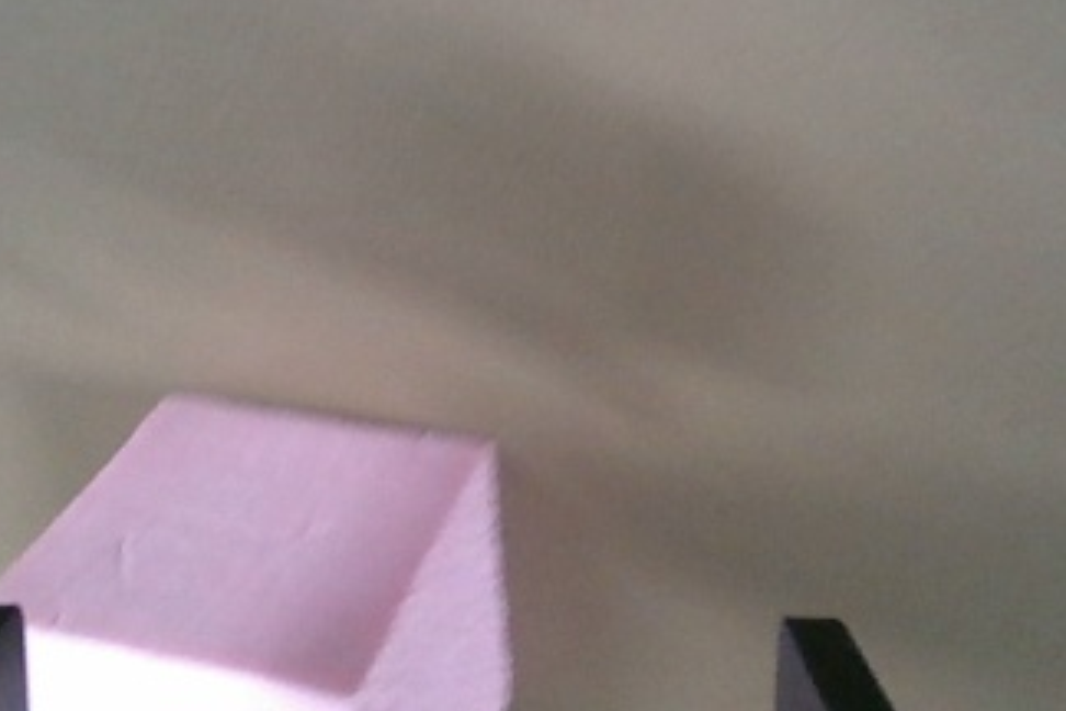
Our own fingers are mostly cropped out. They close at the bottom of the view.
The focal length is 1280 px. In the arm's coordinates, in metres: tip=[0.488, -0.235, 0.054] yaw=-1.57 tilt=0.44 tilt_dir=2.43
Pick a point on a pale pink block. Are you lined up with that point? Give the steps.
Pale pink block: pixel (264, 604)
Where the gripper would land: (524, 428)
Offset right in the picture ≈ -0.028 m
Offset up in the picture ≈ -0.008 m
Picture right, in the arm's axes = (cos(yaw), sin(yaw)) = (cos(-1.57), sin(-1.57)) = (0.001, -1.000)
Picture up, in the arm's axes = (-sin(yaw), cos(yaw)) = (1.000, 0.001)
Move = offset right × picture right + offset up × picture up = -0.028 × (0.001, -1.000) + (-0.008) × (1.000, 0.001) = (-0.008, 0.028) m
New position = tip + move = (0.488, -0.235) + (-0.008, 0.028) = (0.480, -0.207) m
Length of the move = √((-0.008)² + 0.028²) = 0.029 m
Lined up (within 0.02 m)? 0.029 ≥ 0.02, so no
